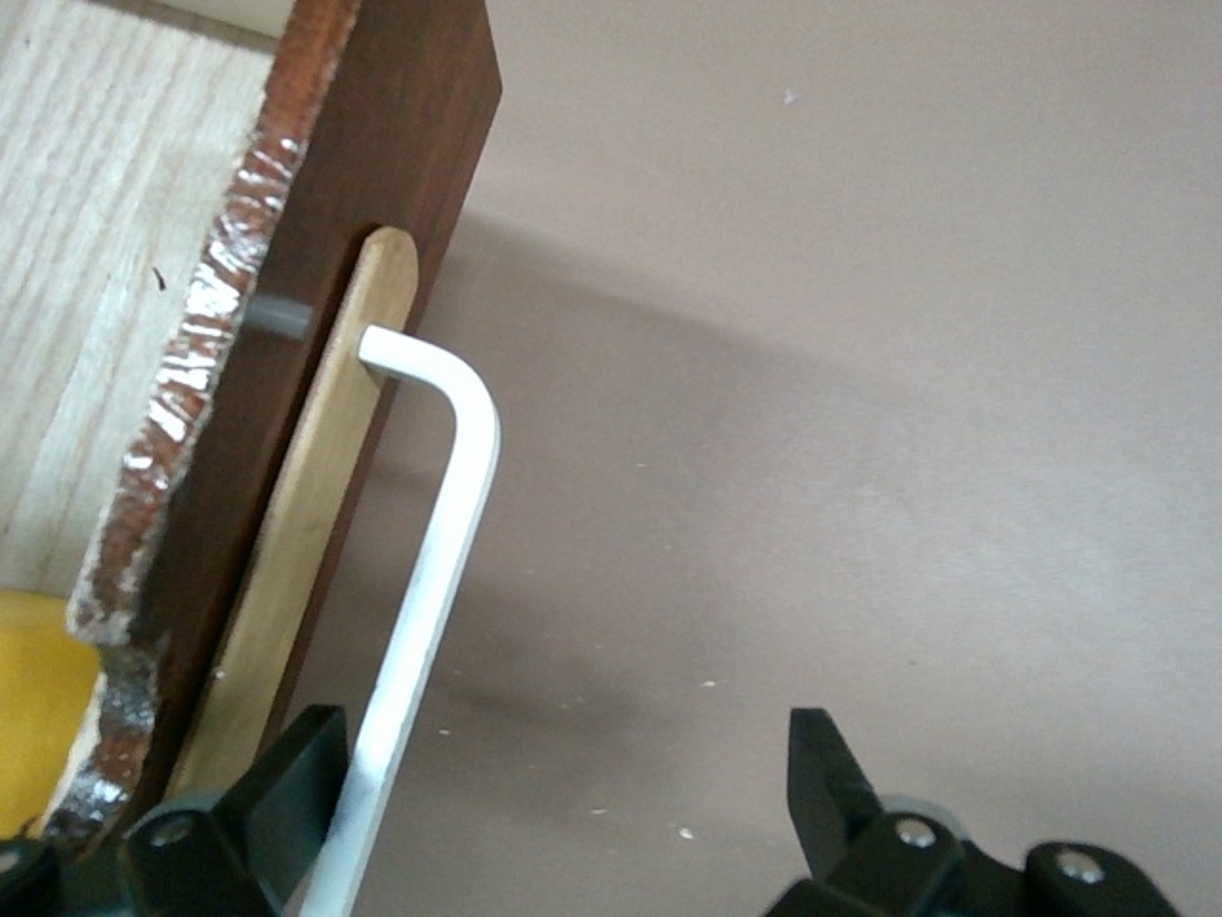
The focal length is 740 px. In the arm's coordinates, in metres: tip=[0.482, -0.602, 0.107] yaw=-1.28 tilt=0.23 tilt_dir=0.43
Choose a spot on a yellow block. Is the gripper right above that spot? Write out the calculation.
Yellow block: pixel (48, 669)
Spot straight below the gripper: (600, 675)
Gap right in the picture ≈ -0.123 m
Gap up in the picture ≈ 0.018 m
Picture right, in the arm's axes = (cos(yaw), sin(yaw)) = (cos(-1.28), sin(-1.28)) = (0.287, -0.958)
Picture up, in the arm's axes = (-sin(yaw), cos(yaw)) = (0.958, 0.287)
Move = gap right · picture right + gap up · picture up = -0.123 · (0.287, -0.958) + 0.018 · (0.958, 0.287) = (-0.018, 0.123) m
New position = tip + move = (0.482, -0.602) + (-0.018, 0.123) = (0.464, -0.479) m
Length of the move = √((-0.018)² + 0.123²) = 0.124 m
Lined up (within 0.02 m)? 0.124 ≥ 0.02, so no
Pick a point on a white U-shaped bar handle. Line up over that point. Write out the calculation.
White U-shaped bar handle: pixel (401, 354)
Spot straight below the gripper: (600, 675)
Gap right in the picture ≈ -0.031 m
Gap up in the picture ≈ 0.082 m
Picture right, in the arm's axes = (cos(yaw), sin(yaw)) = (cos(-1.28), sin(-1.28)) = (0.287, -0.958)
Picture up, in the arm's axes = (-sin(yaw), cos(yaw)) = (0.958, 0.287)
Move = gap right · picture right + gap up · picture up = -0.031 · (0.287, -0.958) + 0.082 · (0.958, 0.287) = (0.070, 0.053) m
New position = tip + move = (0.482, -0.602) + (0.070, 0.053) = (0.552, -0.549) m
Length of the move = √(0.070² + 0.053²) = 0.088 m
Lined up to begin with (within 0.02 m)? 0.088 ≥ 0.02, so no
